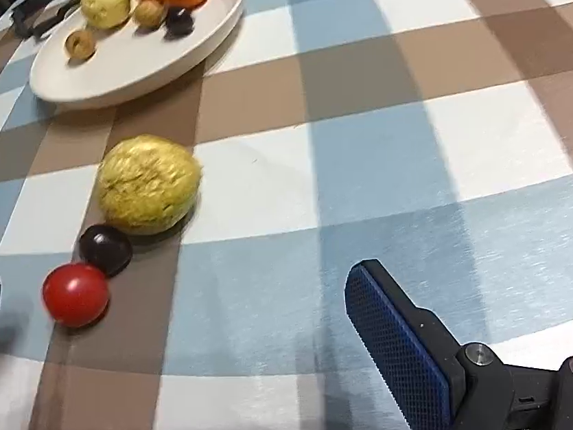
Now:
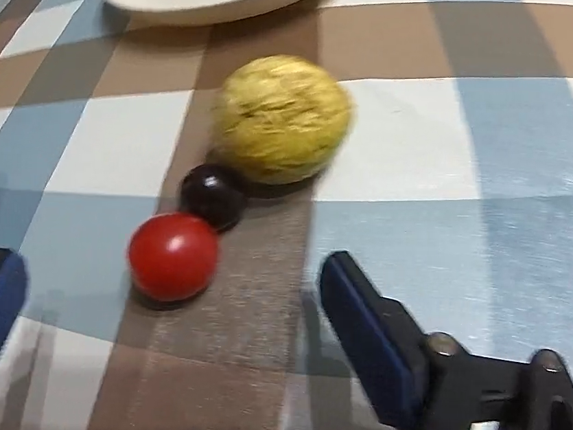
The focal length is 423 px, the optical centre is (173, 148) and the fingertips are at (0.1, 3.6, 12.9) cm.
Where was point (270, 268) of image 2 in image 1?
[149, 298]
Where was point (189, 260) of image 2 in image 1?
[84, 296]
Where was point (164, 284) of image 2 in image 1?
[68, 315]
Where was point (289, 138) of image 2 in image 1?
[140, 201]
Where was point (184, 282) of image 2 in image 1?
[82, 313]
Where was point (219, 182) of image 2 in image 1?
[105, 238]
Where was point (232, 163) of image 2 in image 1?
[111, 223]
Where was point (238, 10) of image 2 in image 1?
[135, 90]
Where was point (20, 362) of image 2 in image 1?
out of view
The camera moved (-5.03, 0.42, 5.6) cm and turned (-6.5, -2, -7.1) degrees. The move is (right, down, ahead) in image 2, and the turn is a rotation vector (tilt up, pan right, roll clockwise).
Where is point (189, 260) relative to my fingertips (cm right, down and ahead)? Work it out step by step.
Same point in image 1: (84, 296)
Lens distortion: too large to triangulate
Depth by eye ≈ 14.3 cm
Right of the camera = (x − centre x) × depth / focal length = (189 − 173) × 14.3 / 423 = 0.5 cm
Down from the camera = (y − centre y) × depth / focal length = (260 − 148) × 14.3 / 423 = 3.8 cm
From the fingertips = (right, down, depth) − fingertips = (0.5, 3.8, 14.3) − (0.1, 3.6, 12.9) = (0.4, 0.2, 1.4) cm
Between the fingers? maybe
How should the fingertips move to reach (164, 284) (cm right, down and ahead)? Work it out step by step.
Same point in image 1: (68, 315)
Lens distortion: too large to triangulate
Depth by eye ≈ 14.3 cm
Right of the camera = (x − centre x) × depth / focal length = (164 − 173) × 14.3 / 423 = -0.3 cm
Down from the camera = (y − centre y) × depth / focal length = (284 − 148) × 14.3 / 423 = 4.6 cm
From the fingertips = (right, down, depth) − fingertips = (-0.3, 4.6, 14.3) − (0.1, 3.6, 12.9) = (-0.4, 1.0, 1.4) cm
Between the fingers? maybe
